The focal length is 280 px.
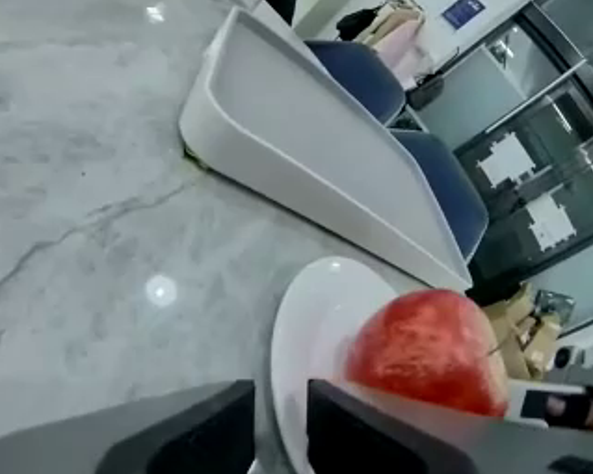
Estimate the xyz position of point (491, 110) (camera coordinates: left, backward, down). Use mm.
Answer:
(-2286, -2815, -1488)

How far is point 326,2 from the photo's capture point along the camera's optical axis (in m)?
3.059

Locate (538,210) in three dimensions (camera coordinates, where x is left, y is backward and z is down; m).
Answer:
(-2.768, -2.698, -0.321)

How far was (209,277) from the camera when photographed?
118 mm

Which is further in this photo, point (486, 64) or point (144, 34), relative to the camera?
point (486, 64)

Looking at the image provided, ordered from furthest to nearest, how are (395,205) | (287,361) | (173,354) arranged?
(395,205)
(287,361)
(173,354)

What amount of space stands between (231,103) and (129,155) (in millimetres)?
97

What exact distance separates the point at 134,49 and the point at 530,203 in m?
3.821

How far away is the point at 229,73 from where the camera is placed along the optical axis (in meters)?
0.209

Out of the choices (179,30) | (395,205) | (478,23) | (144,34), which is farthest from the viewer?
(478,23)

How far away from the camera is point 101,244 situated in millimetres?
91

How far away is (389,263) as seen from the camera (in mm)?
263

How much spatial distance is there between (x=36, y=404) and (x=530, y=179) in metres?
3.882

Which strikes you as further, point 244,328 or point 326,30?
point 326,30

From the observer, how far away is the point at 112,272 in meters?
0.090

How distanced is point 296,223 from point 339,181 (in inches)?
3.45

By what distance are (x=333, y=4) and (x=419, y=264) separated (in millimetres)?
4220

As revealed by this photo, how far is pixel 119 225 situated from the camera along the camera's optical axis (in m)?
0.100

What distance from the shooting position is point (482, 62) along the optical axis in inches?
108.17

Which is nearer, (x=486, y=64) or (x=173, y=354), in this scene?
(x=173, y=354)

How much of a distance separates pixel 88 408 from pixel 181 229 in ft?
0.262

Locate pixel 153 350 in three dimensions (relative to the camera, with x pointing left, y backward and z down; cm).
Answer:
(4.9, -8.6, 3.9)

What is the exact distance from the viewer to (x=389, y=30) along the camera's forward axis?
2550 mm
